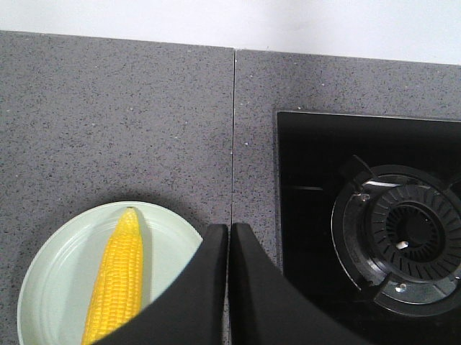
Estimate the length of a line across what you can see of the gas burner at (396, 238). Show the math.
True size: about 17.3 cm
Opposite edges: (396, 165), (396, 312)
Size in pixels = 312 - 165 = 147 px
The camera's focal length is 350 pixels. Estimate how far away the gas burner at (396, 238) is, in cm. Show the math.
Depth = focal length * true size / size in pixels = 350 * 17.3 / 147 = 41.2 cm
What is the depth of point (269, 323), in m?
0.064
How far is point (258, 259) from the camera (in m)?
0.091
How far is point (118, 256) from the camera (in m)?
0.358
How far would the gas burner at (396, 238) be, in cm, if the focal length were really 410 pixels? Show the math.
Depth = focal length * true size / size in pixels = 410 * 17.3 / 147 = 48.3 cm
